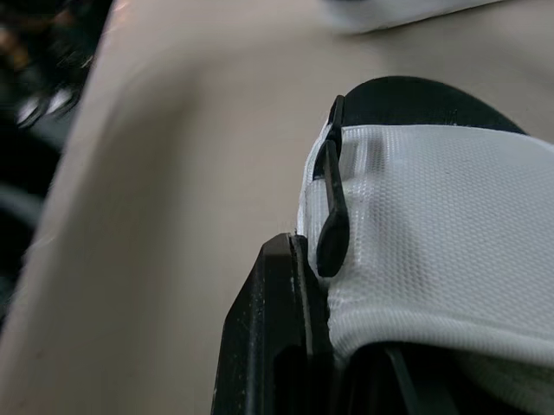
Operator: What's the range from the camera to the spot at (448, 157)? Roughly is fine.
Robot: about 0.08 m
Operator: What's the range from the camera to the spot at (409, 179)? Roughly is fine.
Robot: about 0.08 m
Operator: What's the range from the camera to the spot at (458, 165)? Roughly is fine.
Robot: about 0.08 m
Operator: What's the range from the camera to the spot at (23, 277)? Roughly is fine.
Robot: about 0.20 m
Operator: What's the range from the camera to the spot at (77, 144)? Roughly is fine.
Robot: about 0.28 m
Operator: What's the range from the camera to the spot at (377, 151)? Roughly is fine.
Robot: about 0.09 m
